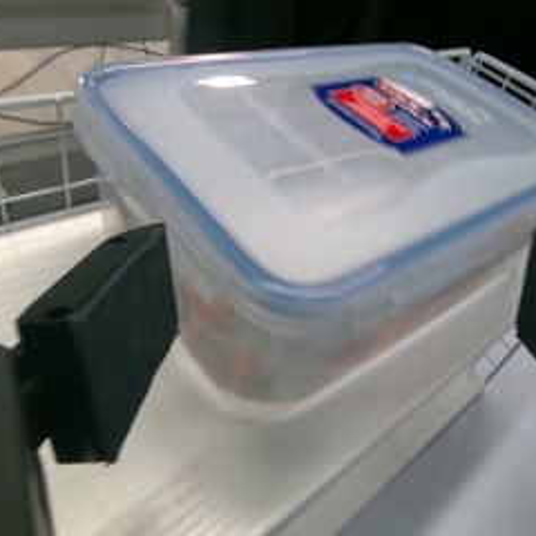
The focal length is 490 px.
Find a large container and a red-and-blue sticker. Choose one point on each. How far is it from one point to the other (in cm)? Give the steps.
Large container: at (345, 173), depth ≈ 15.7 cm
Red-and-blue sticker: at (383, 108), depth ≈ 19.9 cm
Offset across the image ≈ 4.0 cm
Depth offset = 19.9 − 15.7 = 4.2 cm
Straight-line distance = √(offset across the image² + depth offset²) = √(4.0² + 4.2²) = 5.8 cm
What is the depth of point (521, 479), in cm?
40.0
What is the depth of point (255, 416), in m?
0.16
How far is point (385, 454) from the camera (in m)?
0.37
